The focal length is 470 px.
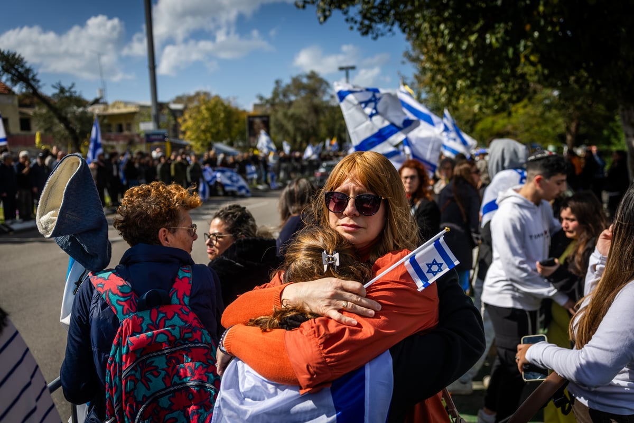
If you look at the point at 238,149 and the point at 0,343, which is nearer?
the point at 0,343

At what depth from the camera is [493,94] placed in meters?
9.69

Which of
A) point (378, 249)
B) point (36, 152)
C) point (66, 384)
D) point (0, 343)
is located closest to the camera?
point (0, 343)

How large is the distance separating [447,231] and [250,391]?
2.50 ft

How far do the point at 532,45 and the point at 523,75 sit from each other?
9.39 ft

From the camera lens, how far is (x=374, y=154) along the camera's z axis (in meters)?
1.73

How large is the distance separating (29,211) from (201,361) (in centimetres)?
1292

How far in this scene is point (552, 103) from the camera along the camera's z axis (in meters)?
17.8

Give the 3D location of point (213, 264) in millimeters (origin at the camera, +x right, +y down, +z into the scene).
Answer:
(-627, 321, 2844)

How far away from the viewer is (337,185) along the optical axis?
5.74ft

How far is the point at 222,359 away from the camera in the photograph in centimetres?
156

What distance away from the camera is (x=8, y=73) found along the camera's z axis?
17.5m

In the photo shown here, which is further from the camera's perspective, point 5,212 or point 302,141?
point 302,141

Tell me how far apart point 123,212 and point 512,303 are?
2593 mm

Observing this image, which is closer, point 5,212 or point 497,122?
point 5,212

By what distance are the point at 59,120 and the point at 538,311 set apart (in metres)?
20.8

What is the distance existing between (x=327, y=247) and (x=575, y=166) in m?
11.0

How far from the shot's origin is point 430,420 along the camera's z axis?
148 centimetres

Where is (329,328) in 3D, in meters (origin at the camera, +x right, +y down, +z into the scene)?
(0.03, 0.32, 1.29)

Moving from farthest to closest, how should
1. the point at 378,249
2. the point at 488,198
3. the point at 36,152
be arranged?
the point at 36,152
the point at 488,198
the point at 378,249

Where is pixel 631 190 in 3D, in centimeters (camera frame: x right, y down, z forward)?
(121, -8, 182)

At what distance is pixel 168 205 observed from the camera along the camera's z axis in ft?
7.47

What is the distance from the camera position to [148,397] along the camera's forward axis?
70.3 inches
